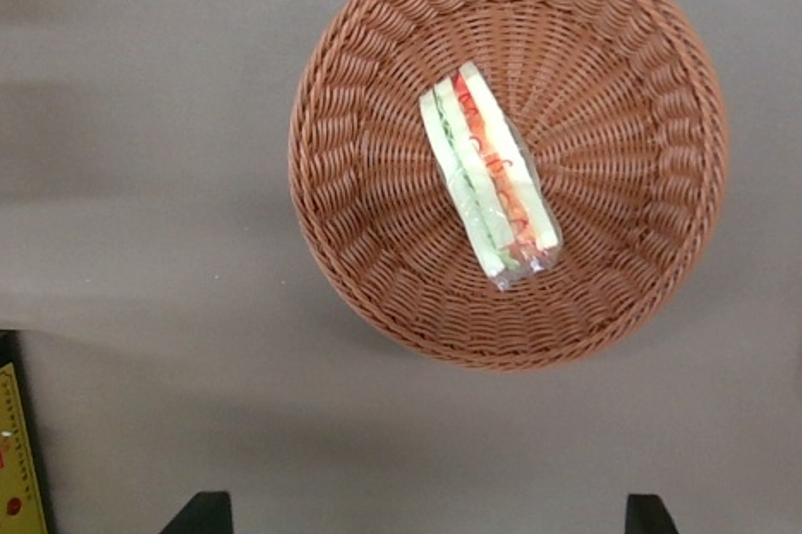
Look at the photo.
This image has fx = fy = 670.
Q: whats the distance to the basket at (x=651, y=60) from the gripper fingers
A: 37.2 cm.
Q: whats the distance to the sandwich at (x=486, y=179) from the gripper fingers
A: 27.0 cm.
